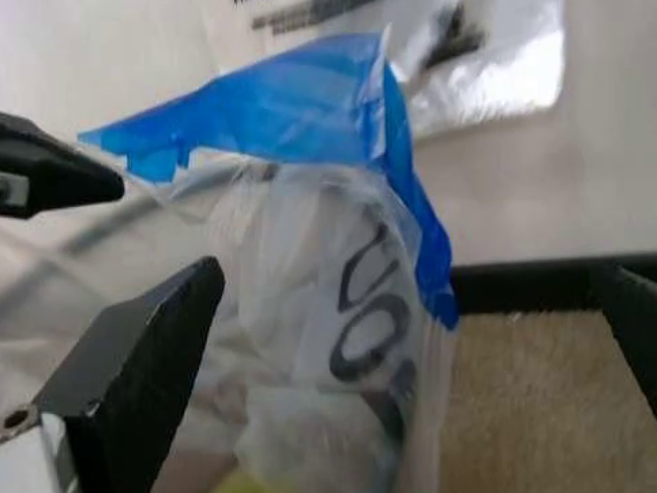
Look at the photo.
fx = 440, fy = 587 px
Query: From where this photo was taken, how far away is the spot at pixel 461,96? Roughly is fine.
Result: around 33 cm
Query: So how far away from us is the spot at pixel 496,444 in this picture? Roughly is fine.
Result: around 38 cm
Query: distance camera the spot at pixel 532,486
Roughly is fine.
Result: around 35 cm
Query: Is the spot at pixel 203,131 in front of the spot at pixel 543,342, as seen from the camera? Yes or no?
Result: yes
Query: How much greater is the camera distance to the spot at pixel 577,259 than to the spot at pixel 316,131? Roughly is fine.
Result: around 23 cm
